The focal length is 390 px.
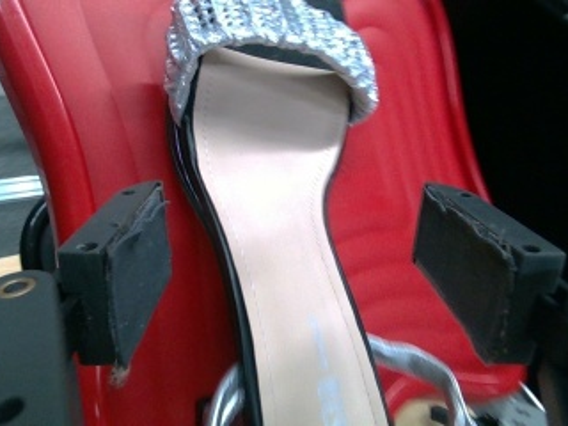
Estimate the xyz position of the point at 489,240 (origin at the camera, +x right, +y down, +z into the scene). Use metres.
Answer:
(0.042, 0.006, 0.080)

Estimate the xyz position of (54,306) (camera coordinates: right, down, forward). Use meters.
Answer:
(-0.039, 0.016, 0.063)

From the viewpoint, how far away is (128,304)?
0.080 meters

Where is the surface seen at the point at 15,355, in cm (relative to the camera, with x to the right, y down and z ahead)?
(-3.8, 2.0, 5.3)

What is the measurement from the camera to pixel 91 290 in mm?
71

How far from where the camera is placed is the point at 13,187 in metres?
1.150

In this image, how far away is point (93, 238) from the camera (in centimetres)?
7.4

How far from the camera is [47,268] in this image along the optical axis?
0.912ft

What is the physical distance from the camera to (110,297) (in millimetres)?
73

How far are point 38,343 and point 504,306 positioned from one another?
82 millimetres

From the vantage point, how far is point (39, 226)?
0.275m

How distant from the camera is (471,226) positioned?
0.086 metres

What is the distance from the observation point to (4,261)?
450mm
